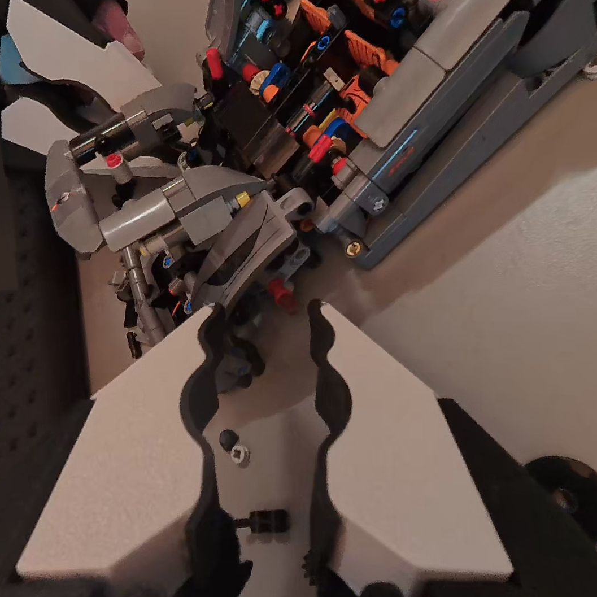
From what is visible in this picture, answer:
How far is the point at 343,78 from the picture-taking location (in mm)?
173

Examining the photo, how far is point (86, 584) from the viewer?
0.179ft

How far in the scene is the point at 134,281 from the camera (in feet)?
0.58

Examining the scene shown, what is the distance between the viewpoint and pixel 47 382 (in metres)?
0.25

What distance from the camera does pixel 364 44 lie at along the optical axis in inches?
6.38

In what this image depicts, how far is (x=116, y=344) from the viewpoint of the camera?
25.9cm

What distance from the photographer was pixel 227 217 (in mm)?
153

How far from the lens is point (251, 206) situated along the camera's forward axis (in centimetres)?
15.5

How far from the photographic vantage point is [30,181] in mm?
338
